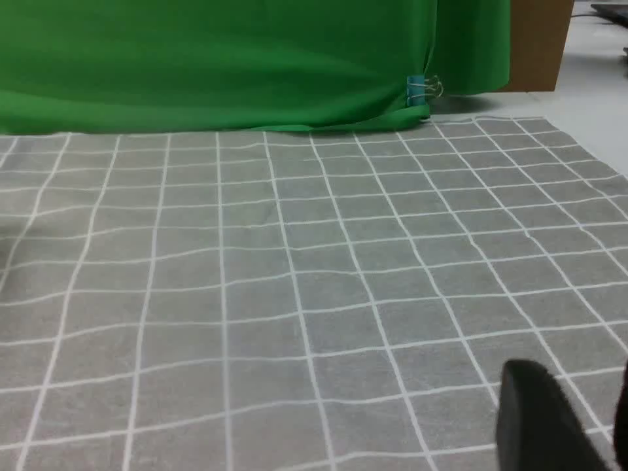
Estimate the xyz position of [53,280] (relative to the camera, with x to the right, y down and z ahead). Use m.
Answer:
(-0.151, 0.027, 0.358)

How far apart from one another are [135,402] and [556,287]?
0.248m

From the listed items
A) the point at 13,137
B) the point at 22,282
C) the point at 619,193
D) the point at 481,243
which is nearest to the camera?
the point at 22,282

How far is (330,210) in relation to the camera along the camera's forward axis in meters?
0.435

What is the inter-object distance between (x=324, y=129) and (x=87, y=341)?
0.320 m

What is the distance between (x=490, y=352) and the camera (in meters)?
0.309

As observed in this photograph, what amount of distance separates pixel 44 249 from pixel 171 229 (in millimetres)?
77

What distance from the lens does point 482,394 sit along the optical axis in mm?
284

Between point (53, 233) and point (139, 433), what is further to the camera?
point (53, 233)

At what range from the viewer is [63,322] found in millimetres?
326

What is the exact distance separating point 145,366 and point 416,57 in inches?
14.95

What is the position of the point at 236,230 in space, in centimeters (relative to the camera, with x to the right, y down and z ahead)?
(-5.2, -0.3, 40.8)

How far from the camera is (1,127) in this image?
0.547 meters

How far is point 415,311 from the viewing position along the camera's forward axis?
13.25 inches

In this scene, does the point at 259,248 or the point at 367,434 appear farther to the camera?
the point at 259,248

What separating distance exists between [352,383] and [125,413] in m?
0.105

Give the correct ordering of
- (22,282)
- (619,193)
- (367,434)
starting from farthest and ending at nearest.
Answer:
1. (619,193)
2. (22,282)
3. (367,434)

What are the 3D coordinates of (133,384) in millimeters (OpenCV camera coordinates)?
(-85, 71, 288)

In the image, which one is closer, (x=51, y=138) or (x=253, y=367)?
(x=253, y=367)

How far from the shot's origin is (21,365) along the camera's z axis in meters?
0.298

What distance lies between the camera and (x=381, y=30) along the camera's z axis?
1.733 ft

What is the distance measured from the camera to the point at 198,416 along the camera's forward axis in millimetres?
272

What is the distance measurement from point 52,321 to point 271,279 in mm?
120
